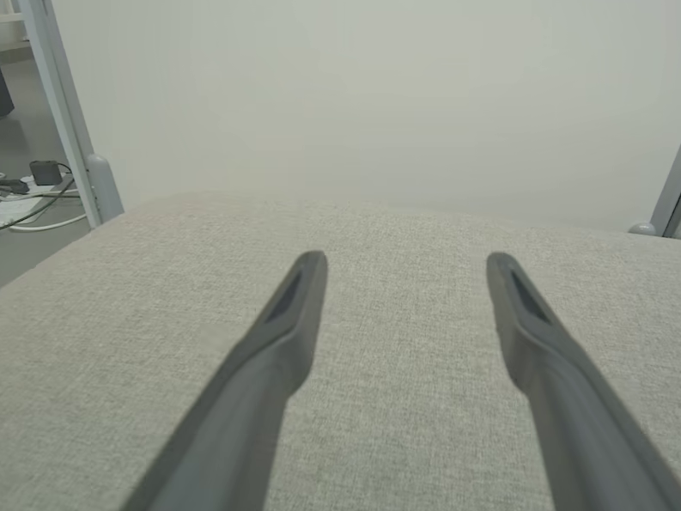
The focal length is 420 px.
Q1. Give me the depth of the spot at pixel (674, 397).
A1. 18.9 cm

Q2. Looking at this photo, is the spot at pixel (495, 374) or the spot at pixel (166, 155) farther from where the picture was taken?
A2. the spot at pixel (166, 155)

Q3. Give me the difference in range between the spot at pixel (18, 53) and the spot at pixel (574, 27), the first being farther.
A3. 267.4 cm

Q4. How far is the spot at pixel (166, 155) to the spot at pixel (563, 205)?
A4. 70.6 cm

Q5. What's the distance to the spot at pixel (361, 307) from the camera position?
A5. 27.1 cm

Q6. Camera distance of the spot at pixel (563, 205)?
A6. 62.3 cm

